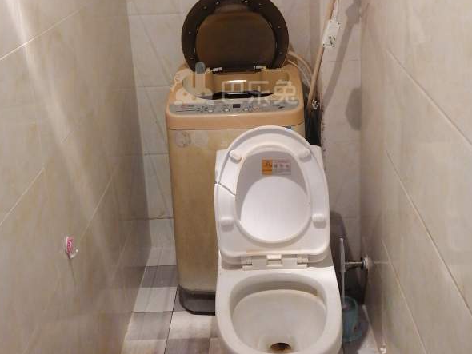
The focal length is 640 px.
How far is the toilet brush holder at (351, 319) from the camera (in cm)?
217.8
